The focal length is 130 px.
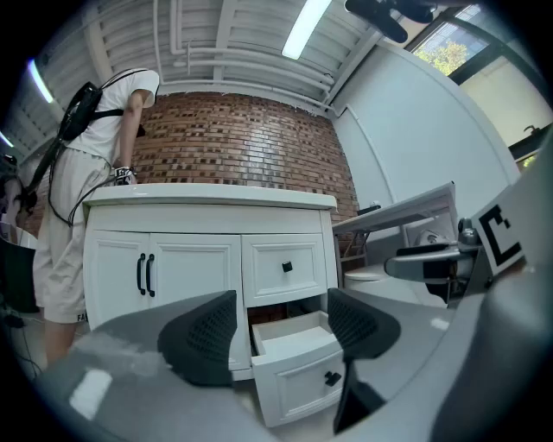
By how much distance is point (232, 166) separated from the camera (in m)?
0.909

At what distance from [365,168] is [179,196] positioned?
145.7 centimetres

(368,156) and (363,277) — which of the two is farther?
(368,156)

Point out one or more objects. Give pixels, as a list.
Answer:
- drawer (297, 363)
- person (78, 216)

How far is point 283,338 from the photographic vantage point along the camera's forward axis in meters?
0.331

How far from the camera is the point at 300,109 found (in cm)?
134.0

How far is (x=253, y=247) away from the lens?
37.9 centimetres

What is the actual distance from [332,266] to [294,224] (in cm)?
20.8

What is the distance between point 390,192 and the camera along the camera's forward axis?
0.894 metres

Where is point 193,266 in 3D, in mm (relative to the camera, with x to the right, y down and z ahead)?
(-237, 123, 316)

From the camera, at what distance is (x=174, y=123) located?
839mm

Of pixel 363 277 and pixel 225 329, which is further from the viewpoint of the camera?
pixel 363 277

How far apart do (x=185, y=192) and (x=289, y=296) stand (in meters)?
0.438

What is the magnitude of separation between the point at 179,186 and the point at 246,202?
20.5 cm

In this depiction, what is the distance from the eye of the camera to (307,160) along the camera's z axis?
1.129m

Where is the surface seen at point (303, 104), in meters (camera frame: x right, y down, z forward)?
(0.330, -1.578, 1.380)

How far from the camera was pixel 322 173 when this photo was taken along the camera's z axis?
1147mm
